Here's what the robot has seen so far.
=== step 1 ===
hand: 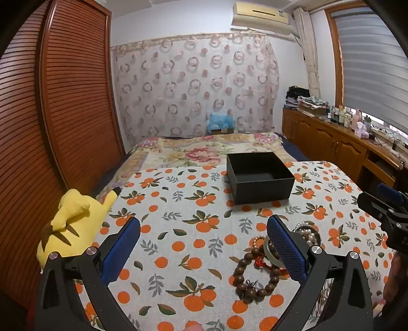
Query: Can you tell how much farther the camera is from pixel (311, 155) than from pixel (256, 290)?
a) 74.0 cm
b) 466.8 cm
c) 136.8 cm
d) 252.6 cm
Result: c
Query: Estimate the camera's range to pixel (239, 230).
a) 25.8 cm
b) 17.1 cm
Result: a
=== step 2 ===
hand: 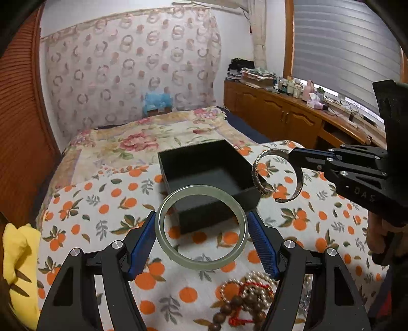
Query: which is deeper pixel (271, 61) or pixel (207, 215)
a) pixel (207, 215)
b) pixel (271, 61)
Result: b
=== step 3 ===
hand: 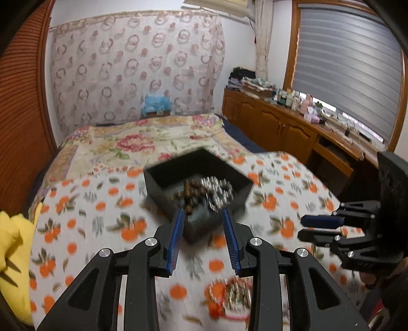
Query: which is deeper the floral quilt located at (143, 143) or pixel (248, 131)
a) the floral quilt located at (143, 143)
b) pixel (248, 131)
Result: b
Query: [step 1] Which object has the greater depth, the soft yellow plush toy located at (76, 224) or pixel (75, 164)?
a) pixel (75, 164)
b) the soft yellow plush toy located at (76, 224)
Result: a
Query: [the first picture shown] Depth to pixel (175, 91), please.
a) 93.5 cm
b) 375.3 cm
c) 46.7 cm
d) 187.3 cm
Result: d
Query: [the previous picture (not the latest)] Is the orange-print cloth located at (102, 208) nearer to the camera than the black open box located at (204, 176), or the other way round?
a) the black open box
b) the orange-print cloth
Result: b
